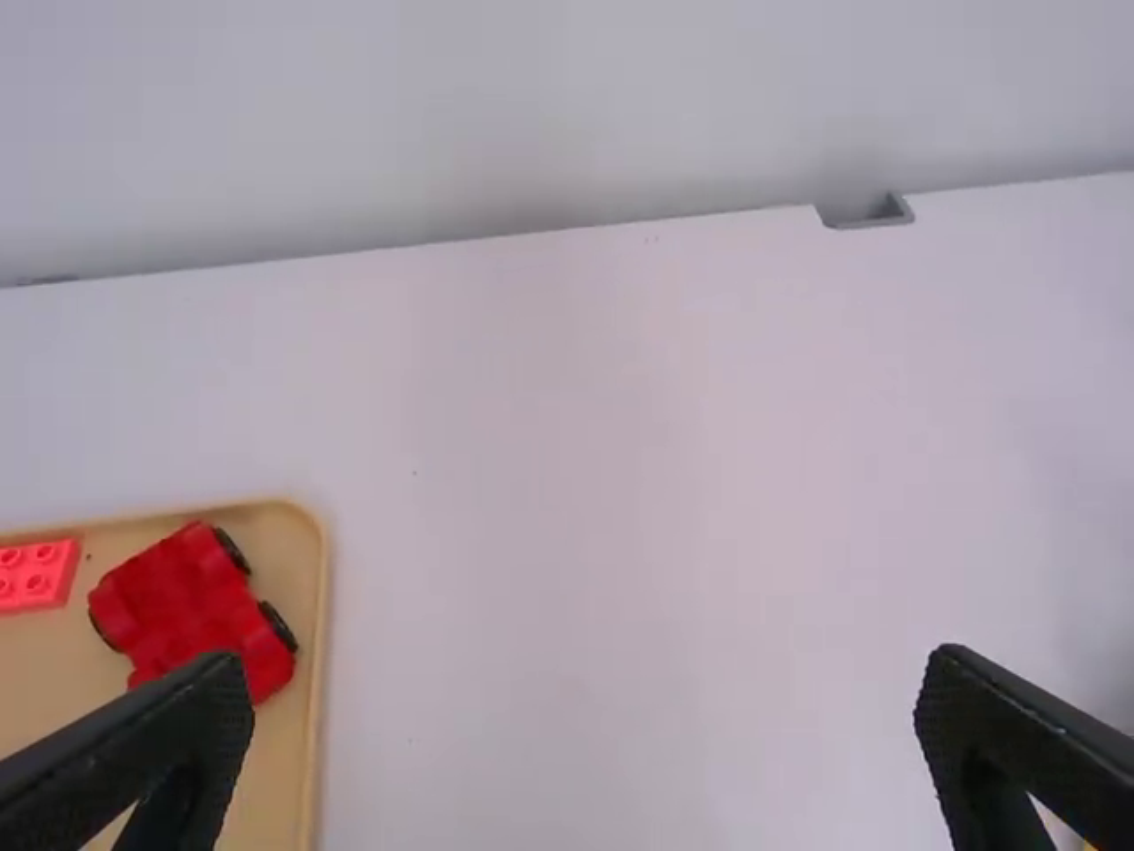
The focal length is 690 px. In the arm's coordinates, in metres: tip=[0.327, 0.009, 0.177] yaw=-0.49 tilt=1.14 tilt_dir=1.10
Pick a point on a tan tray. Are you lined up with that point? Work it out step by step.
Tan tray: at (38, 663)
Going straight down, the gripper lands: below the image
Error right in the image ≈ -0.255 m
Error up in the image ≈ 0.083 m
Image right, in the arm's axes = (cos(yaw), sin(yaw)) = (cos(-0.49), sin(-0.49)) = (0.882, -0.471)
Image up, in the arm's axes = (-sin(yaw), cos(yaw)) = (0.471, 0.882)
Move = error right * image right + error up * image up = -0.255 * (0.882, -0.471) + 0.083 * (0.471, 0.882) = (-0.186, 0.193) m
New position = tip + move = (0.327, 0.009) + (-0.186, 0.193) = (0.141, 0.202) m
Length of the move = sqrt((-0.186)^2 + 0.193^2) = 0.268 m
Lined up (within 0.02 m)? 0.268 >= 0.02, so no
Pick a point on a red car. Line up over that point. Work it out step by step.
Red car: at (185, 603)
Going straight down, the gripper lands: below the image
Error right in the image ≈ -0.181 m
Error up in the image ≈ 0.099 m
Image right, in the arm's axes = (cos(yaw), sin(yaw)) = (cos(-0.49), sin(-0.49)) = (0.882, -0.471)
Image up, in the arm's axes = (-sin(yaw), cos(yaw)) = (0.471, 0.882)
Move = error right * image right + error up * image up = -0.181 * (0.882, -0.471) + 0.099 * (0.471, 0.882) = (-0.113, 0.173) m
New position = tip + move = (0.327, 0.009) + (-0.113, 0.173) = (0.214, 0.182) m
Length of the move = sqrt((-0.113)^2 + 0.173^2) = 0.207 m
Lined up before moving (within 0.02 m)? 0.207 >= 0.02, so no
